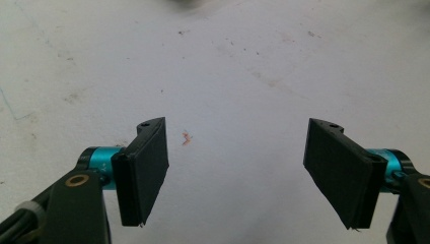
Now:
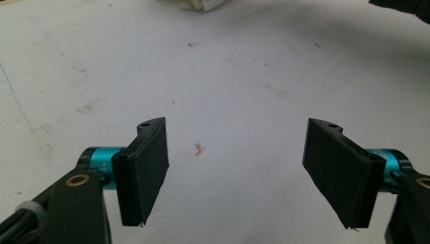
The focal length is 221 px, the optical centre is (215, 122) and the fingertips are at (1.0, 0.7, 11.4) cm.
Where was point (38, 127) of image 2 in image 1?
[22, 116]
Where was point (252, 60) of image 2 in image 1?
[243, 48]
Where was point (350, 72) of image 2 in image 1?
[343, 61]
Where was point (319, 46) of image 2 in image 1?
[313, 35]
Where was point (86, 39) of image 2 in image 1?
[74, 26]
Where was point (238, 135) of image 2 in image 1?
[228, 124]
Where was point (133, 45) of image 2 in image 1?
[122, 32]
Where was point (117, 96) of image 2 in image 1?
[104, 84]
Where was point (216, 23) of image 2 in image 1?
[208, 11]
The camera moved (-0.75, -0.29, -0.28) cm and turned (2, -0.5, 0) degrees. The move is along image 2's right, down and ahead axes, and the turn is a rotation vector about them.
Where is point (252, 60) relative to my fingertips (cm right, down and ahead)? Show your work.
In image 1: (243, 48)
Lens distortion: small
Corrected for the turn = (243, 48) rotated by (-2, 0.5, 0) degrees = (245, 56)
Shift in x = 245 - 252 = -7 px, too small to triangulate
Estimated depth ~ 23.5 cm
Right of the camera = (x - centre x) * depth / focal length = (252 - 215) * 23.5 / 221 = 3.9 cm
Down from the camera = (y - centre y) * depth / focal length = (60 - 122) * 23.5 / 221 = -6.6 cm
From the fingertips = (right, down, depth) - fingertips = (3.9, -6.6, 23.5) - (1.0, 0.7, 11.4) = (2.9, -7.3, 12.1) cm
Would the fingertips close on that exact spot? no
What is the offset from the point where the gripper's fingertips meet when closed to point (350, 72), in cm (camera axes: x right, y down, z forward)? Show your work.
In image 1: (343, 61)
Lens distortion: small
Corrected for the turn = (343, 61) rotated by (-2, 0.5, 0) degrees = (344, 69)
Shift in x = 344 - 350 = -6 px, too small to triangulate
Estimated depth ~ 22.6 cm
Right of the camera ~ 14.0 cm
Down from the camera ~ -5.1 cm
From the fingertips = (right, down, depth) - fingertips = (14.0, -5.1, 22.6) - (1.0, 0.7, 11.4) = (13.0, -5.8, 11.2) cm
Would the fingertips close on that exact spot? no
